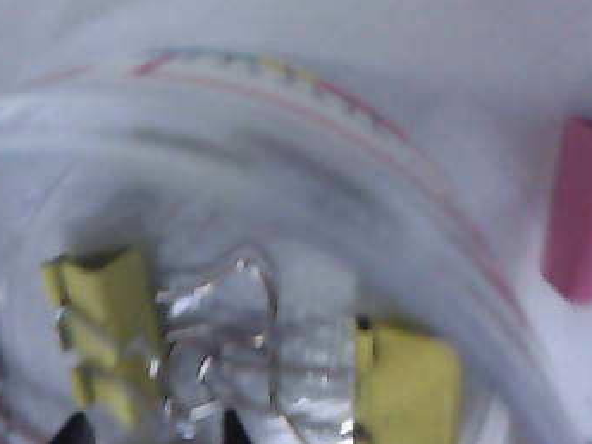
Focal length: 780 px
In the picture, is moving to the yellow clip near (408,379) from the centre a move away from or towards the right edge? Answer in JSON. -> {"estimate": "towards"}
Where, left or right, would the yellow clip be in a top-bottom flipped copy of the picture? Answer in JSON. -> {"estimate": "right"}
